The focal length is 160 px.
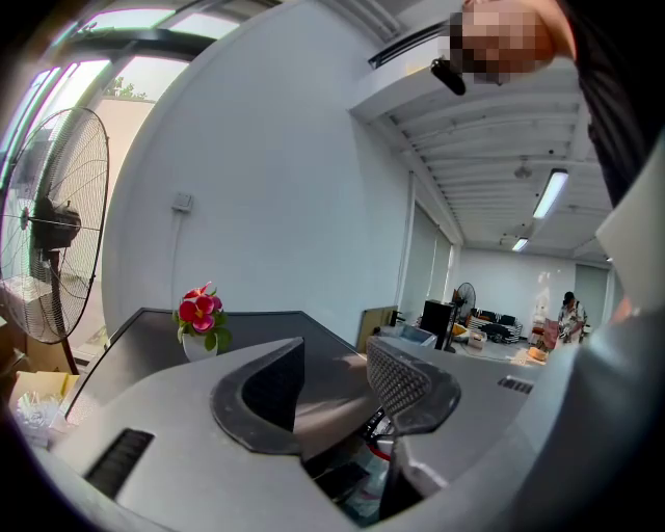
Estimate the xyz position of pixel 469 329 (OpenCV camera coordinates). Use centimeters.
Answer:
(382.4, 188.4, 347.9)

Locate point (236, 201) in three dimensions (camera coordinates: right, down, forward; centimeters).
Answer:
(-48.6, -31.1, 66.5)

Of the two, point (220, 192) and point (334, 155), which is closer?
point (220, 192)

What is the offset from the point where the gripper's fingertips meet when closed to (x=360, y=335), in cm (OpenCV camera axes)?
(22.1, 60.6, 126.1)

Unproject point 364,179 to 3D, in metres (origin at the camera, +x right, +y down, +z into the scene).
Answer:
(0.240, -0.709, 1.200)

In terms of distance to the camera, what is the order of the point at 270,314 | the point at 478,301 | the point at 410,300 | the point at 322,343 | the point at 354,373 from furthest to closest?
1. the point at 478,301
2. the point at 410,300
3. the point at 270,314
4. the point at 322,343
5. the point at 354,373

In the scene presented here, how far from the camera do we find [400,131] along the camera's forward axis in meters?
1.329

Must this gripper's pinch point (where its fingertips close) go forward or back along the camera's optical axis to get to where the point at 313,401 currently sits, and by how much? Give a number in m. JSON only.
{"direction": "forward", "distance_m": 0.097}

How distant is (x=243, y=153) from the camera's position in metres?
0.637

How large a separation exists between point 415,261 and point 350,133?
2.020 m

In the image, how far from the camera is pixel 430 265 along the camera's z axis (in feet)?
9.603

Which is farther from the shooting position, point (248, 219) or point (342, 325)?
point (342, 325)

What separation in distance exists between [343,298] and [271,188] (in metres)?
0.904

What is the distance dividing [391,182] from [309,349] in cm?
167.2

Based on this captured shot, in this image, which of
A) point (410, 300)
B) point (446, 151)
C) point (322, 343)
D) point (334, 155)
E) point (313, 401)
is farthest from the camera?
point (410, 300)

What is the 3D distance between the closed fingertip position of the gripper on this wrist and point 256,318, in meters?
0.503

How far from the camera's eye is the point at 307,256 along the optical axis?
95.8 centimetres

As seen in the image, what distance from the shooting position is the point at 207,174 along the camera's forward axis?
0.552m

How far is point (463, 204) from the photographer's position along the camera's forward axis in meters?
2.396

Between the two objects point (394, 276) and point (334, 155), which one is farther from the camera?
point (394, 276)

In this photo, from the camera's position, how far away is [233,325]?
16.00 inches

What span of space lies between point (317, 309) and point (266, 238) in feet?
1.886

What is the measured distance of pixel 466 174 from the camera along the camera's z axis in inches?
64.69

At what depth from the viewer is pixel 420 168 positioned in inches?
65.76

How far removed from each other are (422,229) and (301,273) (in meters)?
2.361

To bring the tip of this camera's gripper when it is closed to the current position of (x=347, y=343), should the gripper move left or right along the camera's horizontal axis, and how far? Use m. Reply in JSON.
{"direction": "right", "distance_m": 0.028}

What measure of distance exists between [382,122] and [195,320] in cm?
185.3
